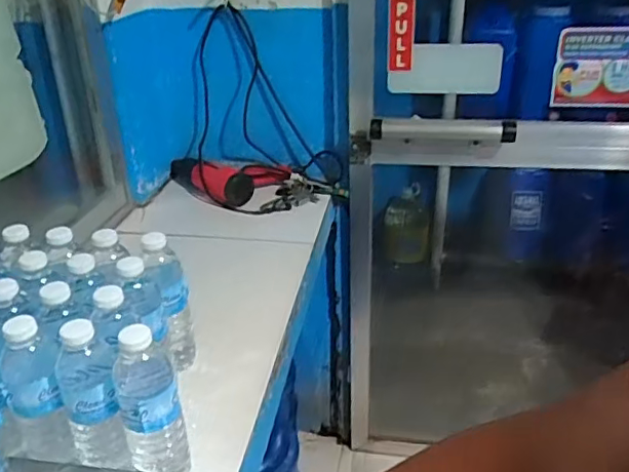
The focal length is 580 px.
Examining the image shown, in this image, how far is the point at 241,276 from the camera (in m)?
1.068

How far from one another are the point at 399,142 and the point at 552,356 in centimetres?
130.6

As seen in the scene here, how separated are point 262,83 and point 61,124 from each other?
0.432 metres

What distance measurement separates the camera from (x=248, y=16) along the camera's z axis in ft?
4.034

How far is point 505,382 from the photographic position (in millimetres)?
2072

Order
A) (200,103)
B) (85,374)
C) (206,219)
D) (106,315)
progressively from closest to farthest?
(85,374), (106,315), (206,219), (200,103)

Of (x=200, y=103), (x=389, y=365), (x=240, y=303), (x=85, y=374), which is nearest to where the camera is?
(x=85, y=374)

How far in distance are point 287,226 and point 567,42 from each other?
643 mm

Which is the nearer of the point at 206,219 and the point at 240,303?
the point at 240,303

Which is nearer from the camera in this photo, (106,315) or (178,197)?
(106,315)

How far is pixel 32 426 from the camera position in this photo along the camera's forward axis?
0.643 m

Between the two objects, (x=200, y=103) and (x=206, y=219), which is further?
(x=200, y=103)

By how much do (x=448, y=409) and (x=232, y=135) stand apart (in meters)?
1.230

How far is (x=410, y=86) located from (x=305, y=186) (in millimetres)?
315

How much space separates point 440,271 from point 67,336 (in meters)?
2.111

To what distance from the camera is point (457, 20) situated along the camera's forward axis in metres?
2.018

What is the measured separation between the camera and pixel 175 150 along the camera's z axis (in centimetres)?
134.8

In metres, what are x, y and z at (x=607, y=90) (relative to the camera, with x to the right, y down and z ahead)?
(0.585, -0.289, 1.161)

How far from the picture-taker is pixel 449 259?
248.4 cm

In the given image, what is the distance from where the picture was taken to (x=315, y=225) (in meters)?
1.177

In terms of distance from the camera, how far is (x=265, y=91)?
1.317 m

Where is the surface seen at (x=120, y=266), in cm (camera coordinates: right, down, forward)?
(-22.5, 3.5, 67.7)

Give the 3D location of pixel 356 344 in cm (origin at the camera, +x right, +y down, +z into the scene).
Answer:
(11.9, 30.6, 164.8)
